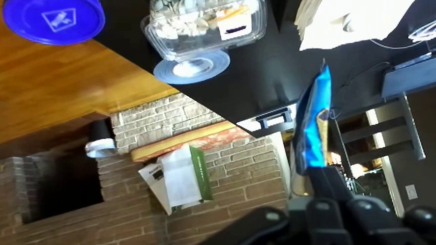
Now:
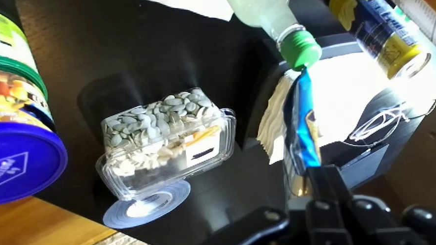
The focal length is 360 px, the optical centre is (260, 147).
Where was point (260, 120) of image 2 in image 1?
[299, 4]
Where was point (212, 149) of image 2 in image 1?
[245, 26]
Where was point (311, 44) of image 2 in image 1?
out of view
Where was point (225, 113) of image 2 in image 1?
out of view
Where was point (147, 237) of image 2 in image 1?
[196, 96]
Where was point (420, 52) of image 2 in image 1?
out of view
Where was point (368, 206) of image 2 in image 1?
on the gripper
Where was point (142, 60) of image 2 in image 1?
out of view
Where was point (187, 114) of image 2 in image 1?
out of view
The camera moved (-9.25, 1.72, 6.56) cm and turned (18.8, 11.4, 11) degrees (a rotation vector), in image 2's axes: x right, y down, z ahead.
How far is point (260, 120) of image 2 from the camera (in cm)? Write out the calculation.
Match in image 1: (299, 4)
Lens distortion: small
Without the rotation = (299, 4) rotated by (-18.8, -11.4, -11) degrees = (211, 131)
Disparity in x = 211 - 260 = -49 px
Pixels from centre = 211 - 260 = -49 px
Depth = (focal length × move right - pixels from centre × move ahead) / disparity = (360 × (-9.25) - (-49) × 6.56) / (-49) = (-3330 - (-321.44)) / (-49) = -3008.56 / (-49) = 61.4 cm
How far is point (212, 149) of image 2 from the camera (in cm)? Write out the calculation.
Match in image 1: (245, 26)
Lens distortion: small
Without the rotation = (245, 26) rotated by (-18.8, -11.4, -11) degrees = (163, 158)
Disparity in x = 163 - 212 = -49 px
Pixels from centre = 163 - 260 = -97 px
Depth = (focal length × move right - pixels from centre × move ahead) / disparity = (360 × (-9.25) - (-97) × 6.56) / (-49) = (-3330 - (-636.32)) / (-49) = -2693.68 / (-49) = 55.0 cm
